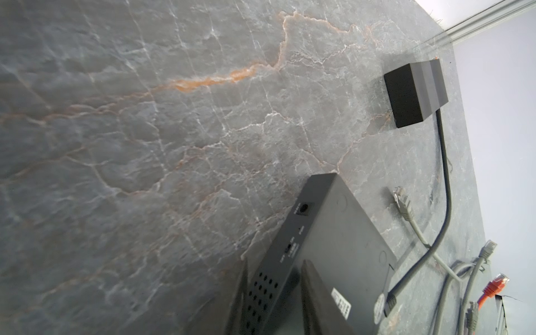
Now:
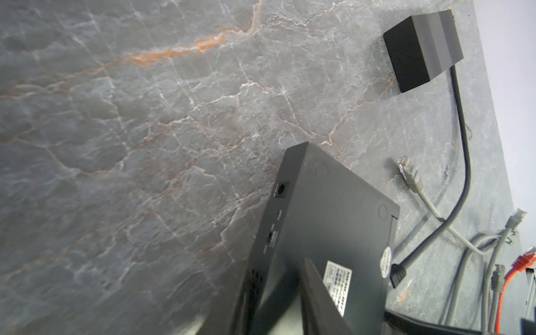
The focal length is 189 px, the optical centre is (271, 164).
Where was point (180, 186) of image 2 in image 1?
[208, 208]
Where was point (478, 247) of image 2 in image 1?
[457, 274]
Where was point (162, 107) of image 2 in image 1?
[197, 132]
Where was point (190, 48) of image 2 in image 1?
[225, 78]
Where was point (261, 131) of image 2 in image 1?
[281, 158]
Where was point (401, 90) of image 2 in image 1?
[397, 125]
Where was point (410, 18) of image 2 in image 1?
[409, 66]
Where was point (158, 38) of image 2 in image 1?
[199, 67]
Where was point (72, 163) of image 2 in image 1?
[114, 183]
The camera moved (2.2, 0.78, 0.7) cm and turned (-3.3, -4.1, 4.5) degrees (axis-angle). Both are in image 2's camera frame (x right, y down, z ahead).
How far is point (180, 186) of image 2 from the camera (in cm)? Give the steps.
In image 1: (208, 208)
Lens distortion: small
Without the rotation = (208, 208) rotated by (3.3, 4.1, -4.5) degrees = (226, 200)
Shift in x = 226 − 180 = 46 px
Pixels from centre = 226 − 271 = -45 px
Depth = (focal length × move right − pixels from centre × move ahead) ÷ shift = (189 × 2.2 − (-45) × 0.7) ÷ 46 = (415.8 − (-31.5)) ÷ 46 = 447.3 ÷ 46 = 9.7 cm
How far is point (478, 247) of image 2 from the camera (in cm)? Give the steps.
In image 1: (457, 274)
Lens distortion: small, but non-square pixels can throw off triangulation
Depth by eye ≈ 30.4 cm
